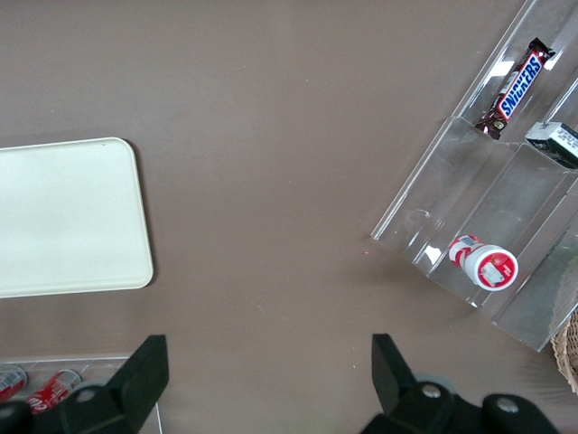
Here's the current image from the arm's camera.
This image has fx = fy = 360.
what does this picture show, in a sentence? it's a view from above a brownish surface with a pale tray, a clear rack of small packaged items, a couple of red cans and a black gripper at the bottom.
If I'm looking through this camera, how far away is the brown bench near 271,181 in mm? Around 589 mm
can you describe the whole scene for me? a brownish-grey surface has a pale rounded board or tray on the left and a clear stepped rack on the right holding a chocolate bar, a small dark box and a red-and-white container. two red cans sit in a clear holder at the bottom left, and part of something woven shows at the right edge. black gripper fingers poke in along the bottom.
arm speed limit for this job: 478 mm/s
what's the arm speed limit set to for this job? it's set to 478 mm/s.
